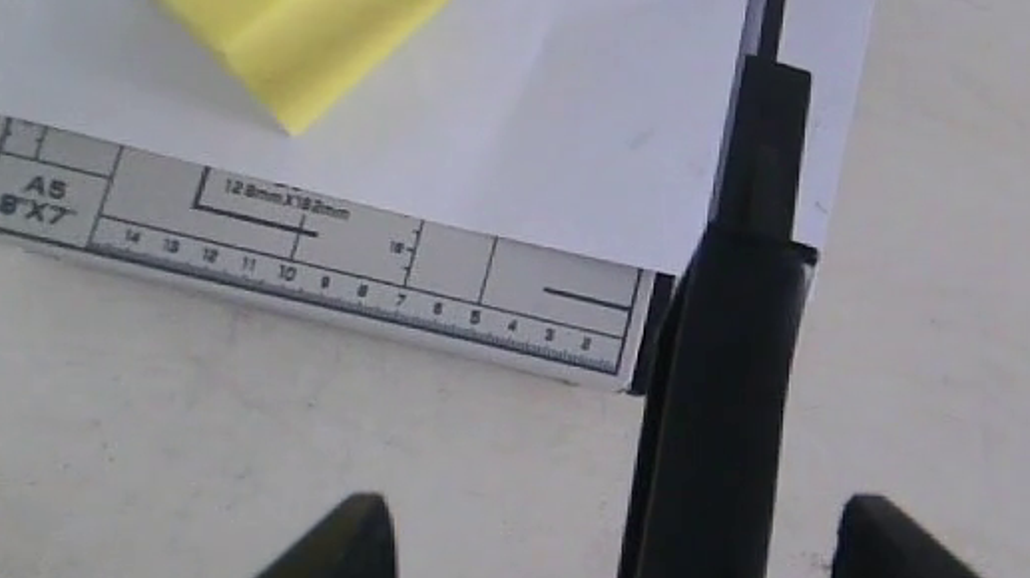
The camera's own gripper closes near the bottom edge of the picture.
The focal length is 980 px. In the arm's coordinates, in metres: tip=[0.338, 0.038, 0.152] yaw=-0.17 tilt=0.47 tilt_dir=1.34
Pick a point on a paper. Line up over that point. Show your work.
Paper: at (550, 114)
Going straight down, the gripper lands at: (589, 483)
Error right in the image ≈ -0.013 m
Error up in the image ≈ 0.101 m
Image right, in the arm's axes = (cos(yaw), sin(yaw)) = (cos(-0.17), sin(-0.17)) = (0.986, -0.169)
Image up, in the arm's axes = (-sin(yaw), cos(yaw)) = (0.169, 0.986)
Move = error right × image right + error up × image up = -0.013 × (0.986, -0.169) + 0.101 × (0.169, 0.986) = (0.004, 0.102) m
Target = tip + move = (0.338, 0.038) + (0.004, 0.102) = (0.342, 0.140) m
Length of the move = √(0.004² + 0.102²) = 0.102 m
Already lined up (within 0.02 m)? 0.102 ≥ 0.02, so no
